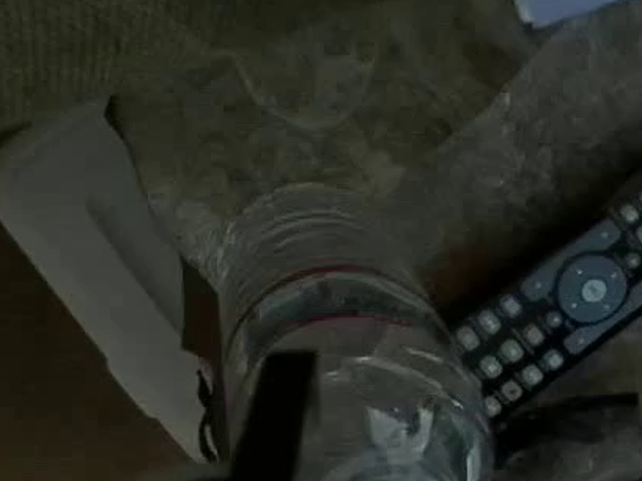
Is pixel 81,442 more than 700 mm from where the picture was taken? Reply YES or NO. YES
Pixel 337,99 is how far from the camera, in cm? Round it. Looks like 40 cm.
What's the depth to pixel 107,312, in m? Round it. The camera is 0.83 m from pixel 107,312.
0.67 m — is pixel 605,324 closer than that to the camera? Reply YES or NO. YES
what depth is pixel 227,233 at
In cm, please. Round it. 39 cm, roughly.
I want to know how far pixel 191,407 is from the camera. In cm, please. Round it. I'd say 87 cm.
